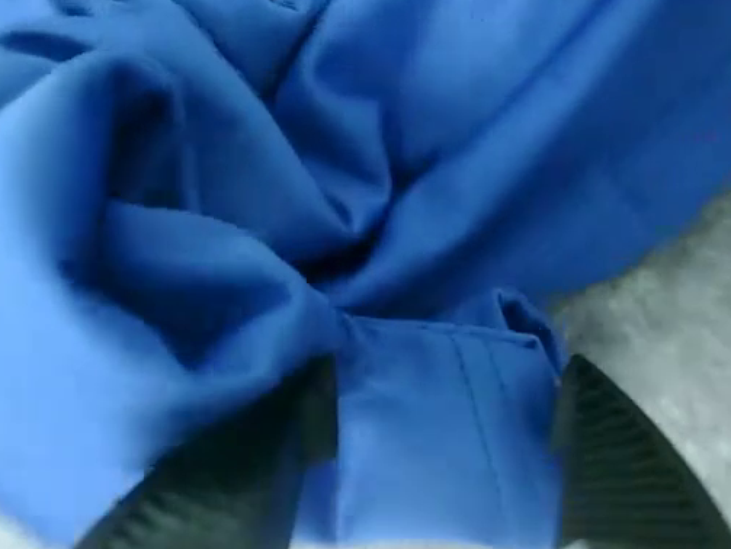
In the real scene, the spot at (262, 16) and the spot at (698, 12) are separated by 87 mm, point to point.
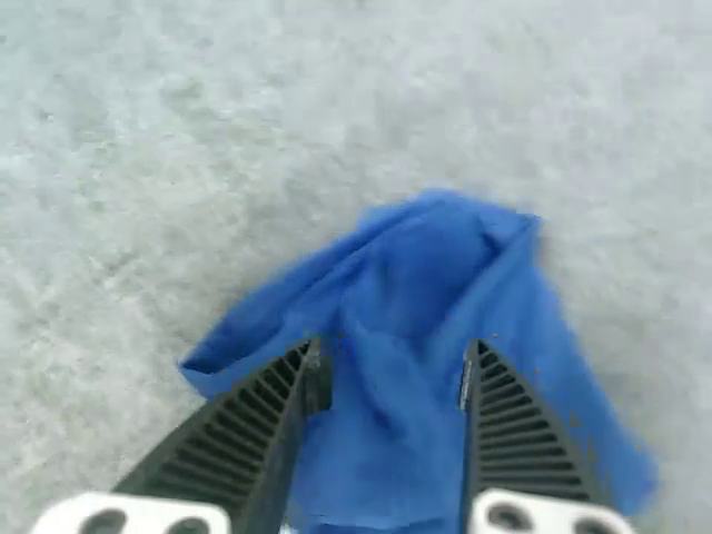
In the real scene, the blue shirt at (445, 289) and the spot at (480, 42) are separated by 133 mm, point to point.
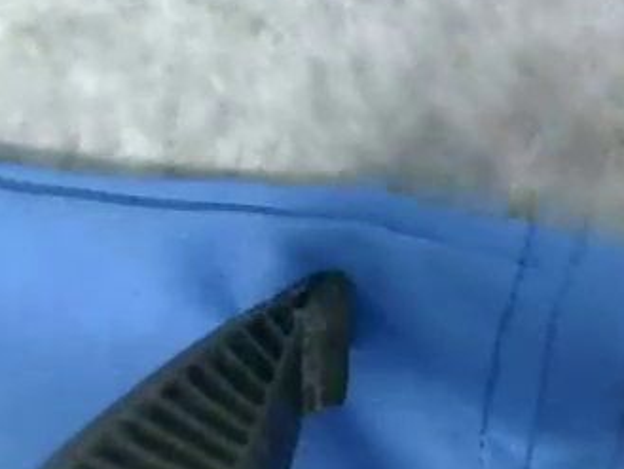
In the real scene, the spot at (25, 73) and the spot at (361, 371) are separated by 68 mm, point to point.
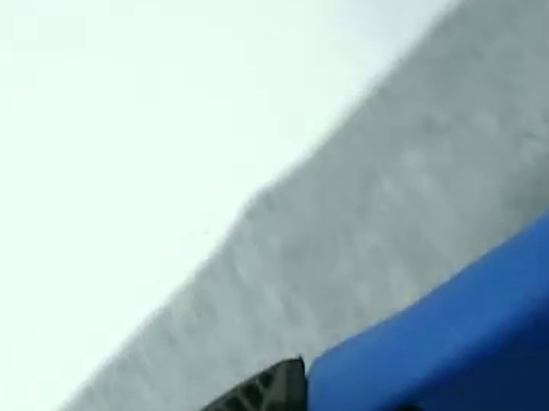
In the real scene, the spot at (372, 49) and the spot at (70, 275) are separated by 222 mm, point to point.
